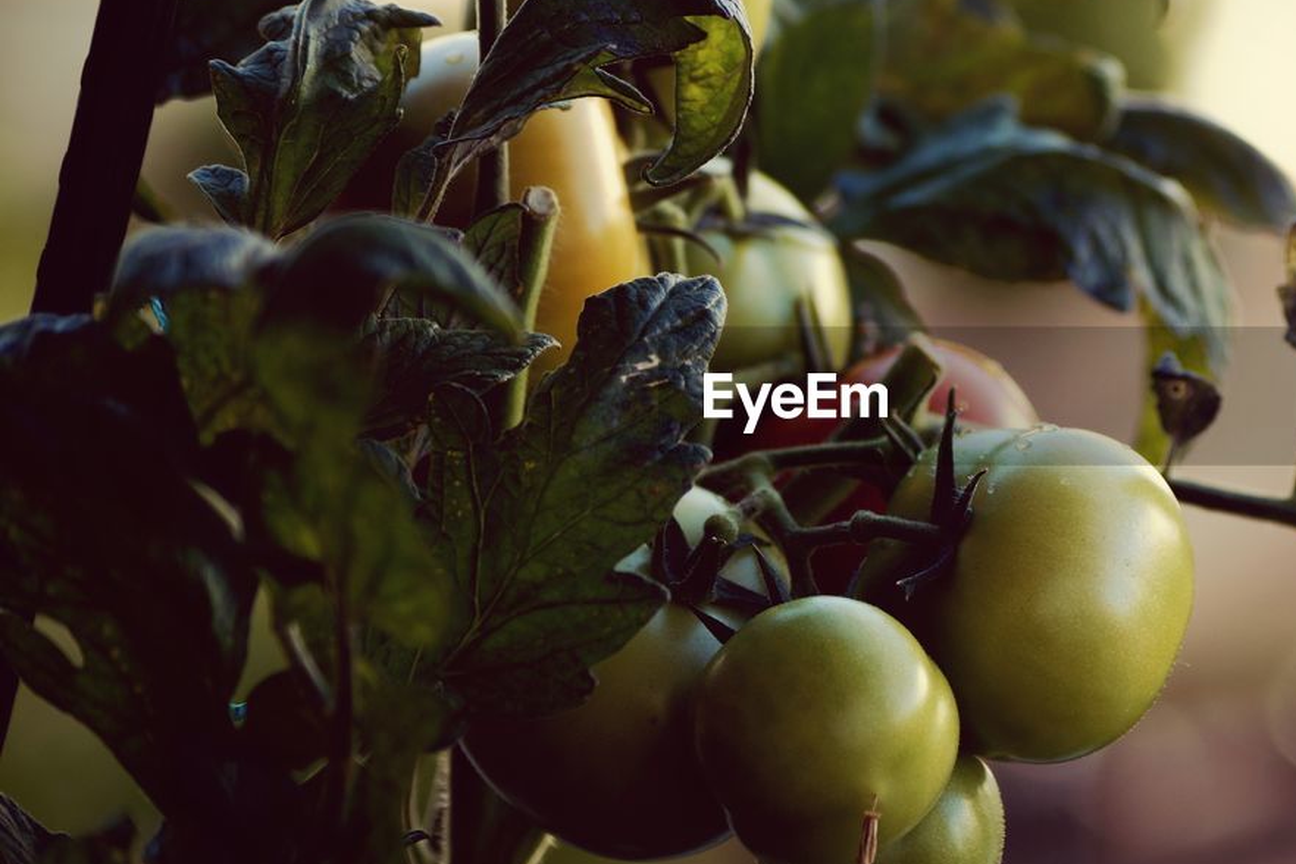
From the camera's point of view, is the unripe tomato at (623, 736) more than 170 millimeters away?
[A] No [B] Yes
[B]
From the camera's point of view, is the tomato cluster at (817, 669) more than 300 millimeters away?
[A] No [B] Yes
[B]
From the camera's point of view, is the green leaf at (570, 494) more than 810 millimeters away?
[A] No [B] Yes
[A]
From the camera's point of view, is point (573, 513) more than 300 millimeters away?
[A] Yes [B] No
[A]
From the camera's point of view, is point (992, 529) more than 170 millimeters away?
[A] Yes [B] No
[A]
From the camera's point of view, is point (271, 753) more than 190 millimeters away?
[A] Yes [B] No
[A]
